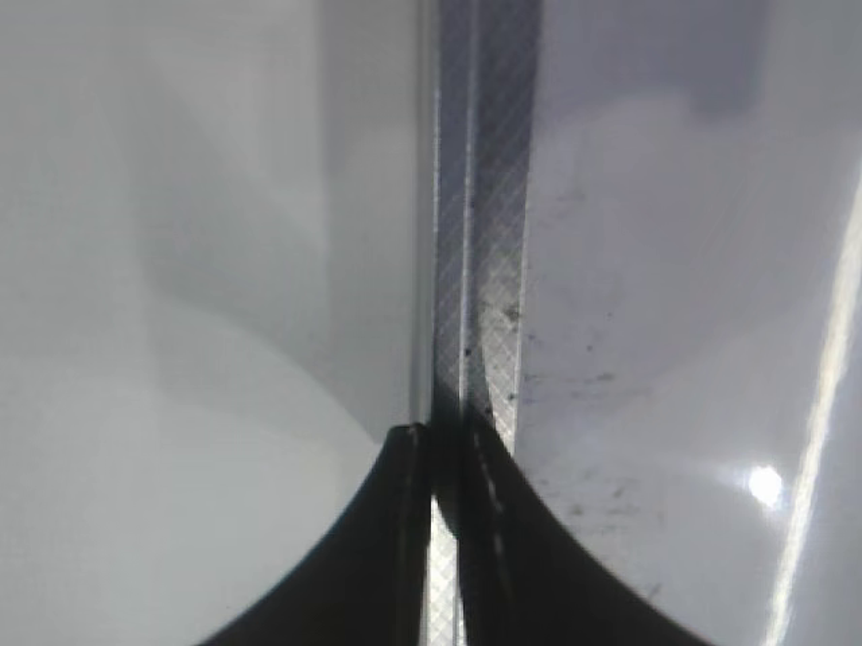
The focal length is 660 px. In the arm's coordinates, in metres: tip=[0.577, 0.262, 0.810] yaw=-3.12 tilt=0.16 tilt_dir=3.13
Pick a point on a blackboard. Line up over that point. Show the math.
Blackboard: at (765, 485)
Spot straight below the gripper: (440, 466)
Error right in the picture ~ 0.066 m
Error up in the picture ~ -0.009 m
Picture right, in the arm's axes = (cos(yaw), sin(yaw)) = (cos(-3.12), sin(-3.12)) = (-1.000, -0.022)
Picture up, in the arm's axes = (-sin(yaw), cos(yaw)) = (0.022, -1.000)
Move = error right * picture right + error up * picture up = 0.066 * (-1.000, -0.022) + (-0.009) * (0.022, -1.000) = (-0.066, 0.008) m
Target = tip + move = (0.577, 0.262) + (-0.066, 0.008) = (0.511, 0.270) m
Length of the move = sqrt((-0.066)**2 + 0.008**2) = 0.066 m
Lined up already (within 0.02 m)? 0.066 >= 0.02, so no
